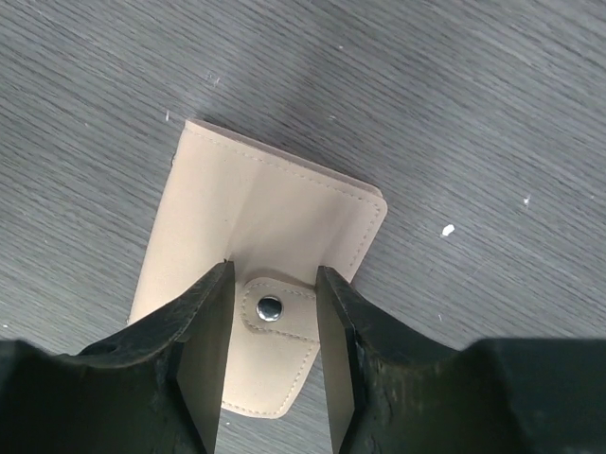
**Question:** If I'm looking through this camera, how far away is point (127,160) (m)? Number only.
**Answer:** 0.156

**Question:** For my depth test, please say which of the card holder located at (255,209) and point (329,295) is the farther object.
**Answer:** card holder located at (255,209)

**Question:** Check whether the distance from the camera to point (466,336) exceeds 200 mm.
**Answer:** No.

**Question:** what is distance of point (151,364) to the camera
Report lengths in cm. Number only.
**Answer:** 5.9

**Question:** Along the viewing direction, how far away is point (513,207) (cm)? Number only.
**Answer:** 15.5

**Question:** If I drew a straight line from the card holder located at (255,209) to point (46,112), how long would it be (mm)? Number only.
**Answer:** 91

